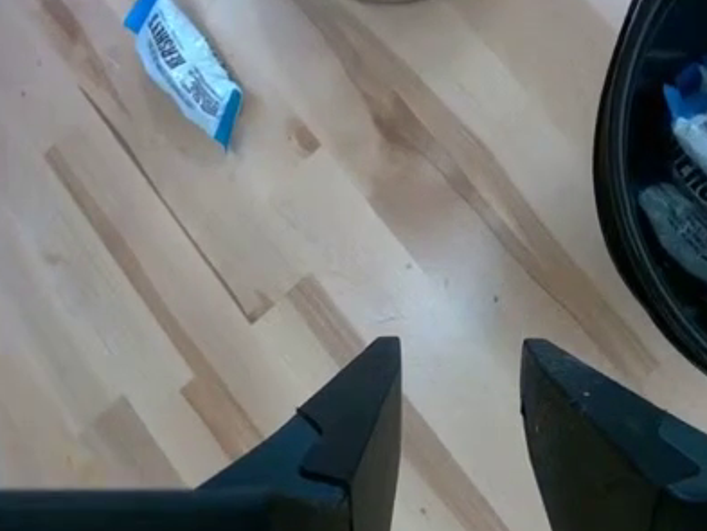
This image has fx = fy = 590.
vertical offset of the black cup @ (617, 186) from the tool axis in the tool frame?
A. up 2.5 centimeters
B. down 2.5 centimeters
A.
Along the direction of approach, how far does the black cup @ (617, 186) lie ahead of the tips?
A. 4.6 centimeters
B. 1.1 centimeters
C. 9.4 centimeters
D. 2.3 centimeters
A.
